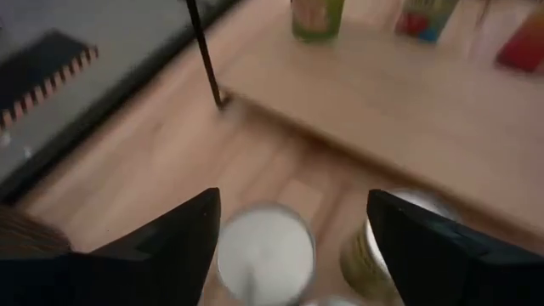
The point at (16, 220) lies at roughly 0.228 meters from the camera.
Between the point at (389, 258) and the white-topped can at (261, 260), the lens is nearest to the point at (389, 258).
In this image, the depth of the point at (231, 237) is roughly 0.182 meters.
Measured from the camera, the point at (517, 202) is 0.257 meters away.
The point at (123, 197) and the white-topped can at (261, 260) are 0.199 meters apart.
